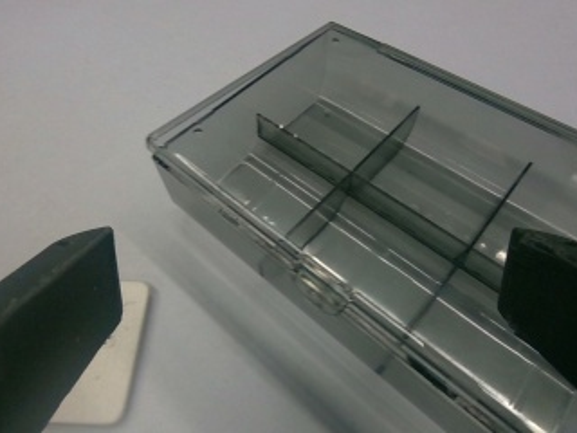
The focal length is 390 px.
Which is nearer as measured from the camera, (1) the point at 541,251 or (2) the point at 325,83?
(1) the point at 541,251

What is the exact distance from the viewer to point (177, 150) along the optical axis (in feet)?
0.622

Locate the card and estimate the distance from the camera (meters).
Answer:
(109, 361), 0.156 meters

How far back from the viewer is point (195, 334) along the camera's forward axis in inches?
6.61

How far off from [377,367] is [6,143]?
24.4 cm

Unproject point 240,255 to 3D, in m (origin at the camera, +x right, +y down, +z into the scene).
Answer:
(-0.022, 0.018, 0.183)

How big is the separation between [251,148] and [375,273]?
10.0 cm

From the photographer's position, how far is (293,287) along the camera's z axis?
0.547ft

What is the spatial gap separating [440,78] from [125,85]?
19.6 cm

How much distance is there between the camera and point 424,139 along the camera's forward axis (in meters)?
0.225

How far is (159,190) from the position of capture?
21.0 cm

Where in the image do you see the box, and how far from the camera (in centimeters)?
(361, 181), 20.5 centimeters

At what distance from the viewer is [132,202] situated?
206 millimetres

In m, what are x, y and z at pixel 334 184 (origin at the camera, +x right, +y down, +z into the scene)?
(0.024, -0.017, 0.210)

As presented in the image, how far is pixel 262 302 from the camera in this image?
176 millimetres

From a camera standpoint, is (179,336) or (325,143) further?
(325,143)

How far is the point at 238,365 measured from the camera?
0.527ft

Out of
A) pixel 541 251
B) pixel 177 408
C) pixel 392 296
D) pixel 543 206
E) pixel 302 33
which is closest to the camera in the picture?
pixel 541 251

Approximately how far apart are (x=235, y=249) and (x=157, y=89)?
0.138 metres
